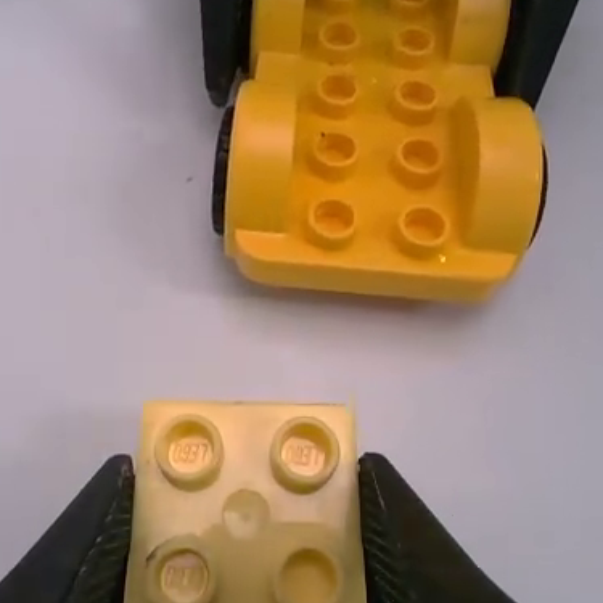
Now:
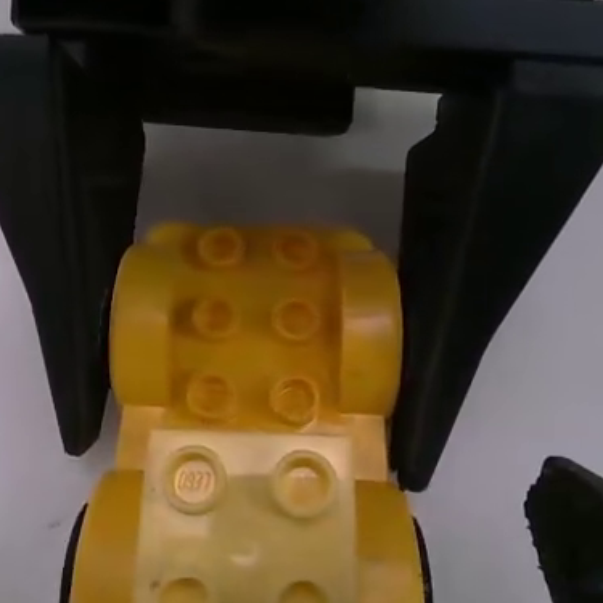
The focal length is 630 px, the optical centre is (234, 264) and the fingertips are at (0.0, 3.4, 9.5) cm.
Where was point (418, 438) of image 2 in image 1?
[523, 66]
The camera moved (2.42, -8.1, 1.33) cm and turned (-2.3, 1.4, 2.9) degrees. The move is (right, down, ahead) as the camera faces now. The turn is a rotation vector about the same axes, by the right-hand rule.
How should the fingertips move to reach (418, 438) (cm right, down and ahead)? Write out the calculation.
Match in image 1: (523, 66)
Lens distortion: small
Corrected for the turn = (523, 66) rotated by (2.3, -1.4, -2.9) degrees = (497, 26)
Parallax in y = 26 - 438 = -412 px
Pixels from centre = 26 - 264 = -238 px
Depth = (focal length * move down - pixels from centre * move ahead) / parallax = (630 * (-8.1) - (-238) * 1.33) / (-412) = (-5103 - (-316.54)) / (-412) = -4786.46 / (-412) = 11.6 cm
Right of the camera = (x - centre x) * depth / focal length = (418 - 234) * 11.6 / 630 = 3.4 cm
Down from the camera = (y - centre y) * depth / focal length = (438 - 264) * 11.6 / 630 = 3.2 cm
From the fingertips = (right, down, depth) - fingertips = (3.4, 3.2, 11.6) - (0.0, 3.4, 9.5) = (3.4, -0.2, 2.1) cm
Would closing now pinch that exact spot? no
